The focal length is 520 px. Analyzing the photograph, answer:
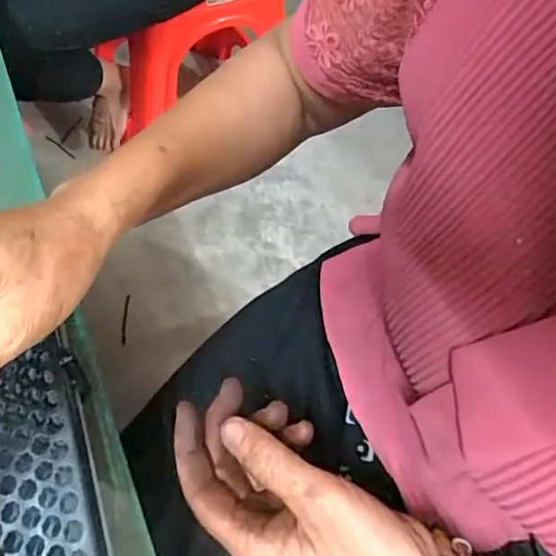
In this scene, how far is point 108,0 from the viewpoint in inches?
26.88

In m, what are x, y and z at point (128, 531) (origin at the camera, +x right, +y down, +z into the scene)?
(-0.096, 0.147, 0.345)

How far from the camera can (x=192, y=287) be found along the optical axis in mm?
1068

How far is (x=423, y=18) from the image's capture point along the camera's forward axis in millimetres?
228

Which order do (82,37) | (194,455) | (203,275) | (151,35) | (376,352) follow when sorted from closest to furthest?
(194,455) → (376,352) → (82,37) → (151,35) → (203,275)

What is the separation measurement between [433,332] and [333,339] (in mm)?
129

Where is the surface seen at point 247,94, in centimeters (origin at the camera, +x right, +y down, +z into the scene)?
(-2.1, -12.0, 32.2)

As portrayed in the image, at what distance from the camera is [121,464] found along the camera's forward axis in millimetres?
357

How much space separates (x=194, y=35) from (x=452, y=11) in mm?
790

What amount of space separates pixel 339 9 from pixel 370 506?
247 mm

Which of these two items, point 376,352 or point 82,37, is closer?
point 376,352

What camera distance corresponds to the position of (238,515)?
11.23 inches

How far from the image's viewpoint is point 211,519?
0.933 ft

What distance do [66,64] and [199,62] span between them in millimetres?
665

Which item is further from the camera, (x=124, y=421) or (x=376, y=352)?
(x=124, y=421)

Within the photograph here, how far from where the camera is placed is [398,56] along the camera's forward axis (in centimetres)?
26.6

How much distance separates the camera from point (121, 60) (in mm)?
905

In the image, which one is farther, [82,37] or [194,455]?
[82,37]

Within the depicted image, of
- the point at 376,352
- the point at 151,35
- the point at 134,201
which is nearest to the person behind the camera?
the point at 134,201

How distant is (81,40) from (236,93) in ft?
1.86

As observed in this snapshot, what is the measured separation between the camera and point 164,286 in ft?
3.45

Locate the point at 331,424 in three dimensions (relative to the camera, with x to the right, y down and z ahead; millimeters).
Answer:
(32, 100, 424)

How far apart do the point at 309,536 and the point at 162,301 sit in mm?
820
